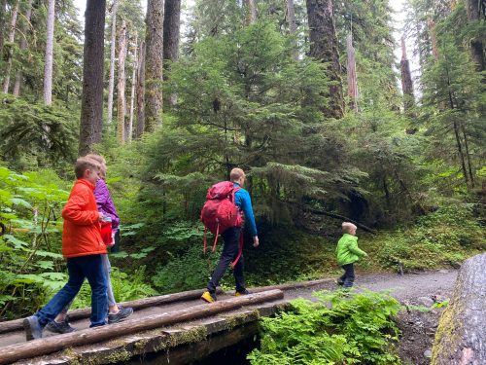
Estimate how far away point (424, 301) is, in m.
6.432
